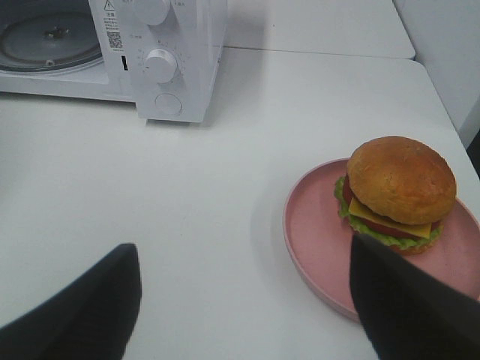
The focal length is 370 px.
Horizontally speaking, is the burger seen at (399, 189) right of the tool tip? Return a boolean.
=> true
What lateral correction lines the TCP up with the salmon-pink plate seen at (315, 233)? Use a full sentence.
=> Measured left/right from the fingertips, the salmon-pink plate seen at (315, 233) sits 3.3 in right.
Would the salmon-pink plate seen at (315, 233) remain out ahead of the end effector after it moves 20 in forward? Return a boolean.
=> false
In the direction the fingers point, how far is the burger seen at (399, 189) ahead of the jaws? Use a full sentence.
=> For the fingertips to be even with the burger seen at (399, 189), the arm must advance 8.9 in.
